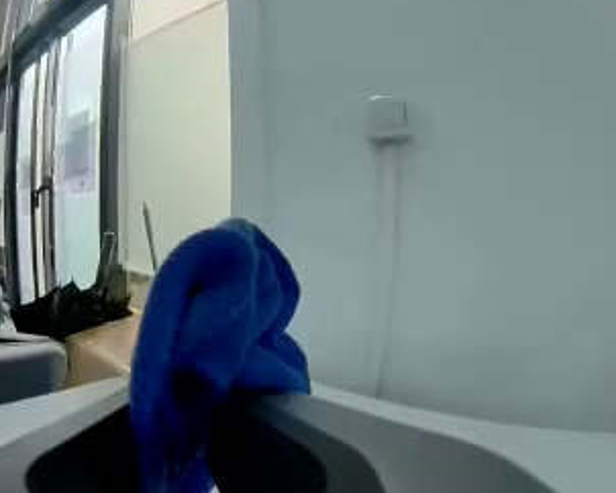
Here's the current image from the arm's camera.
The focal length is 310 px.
How far would I have to move to get from pixel column 304, row 68 to the cloth at pixel column 217, row 300 in a straight line? Tell me briefly.
=> Estimated: 28.6 inches.
How far would I have to move to get from pixel column 457, row 253 to pixel column 127, row 341 in a straight line? Tell me briefly.
=> Estimated: 32.0 inches.
How far would I have to move to get from pixel column 319, row 261 to pixel column 443, row 335 in a straight line? Tell me briefly.
=> Estimated: 11.7 inches.
